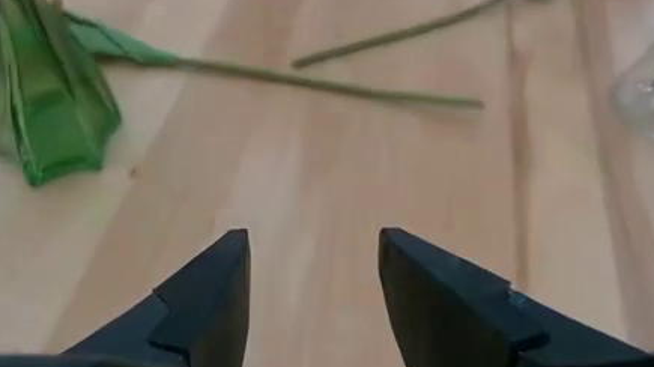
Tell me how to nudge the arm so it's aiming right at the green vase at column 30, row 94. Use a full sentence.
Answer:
The end effector points straight at the green vase at column 30, row 94 after shifting 11.1 centimeters to the left and 1.6 centimeters up.
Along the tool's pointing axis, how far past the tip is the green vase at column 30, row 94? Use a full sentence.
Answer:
Along where the gripper points, the separation between its tips and the green vase at column 30, row 94 is 10.8 centimeters.
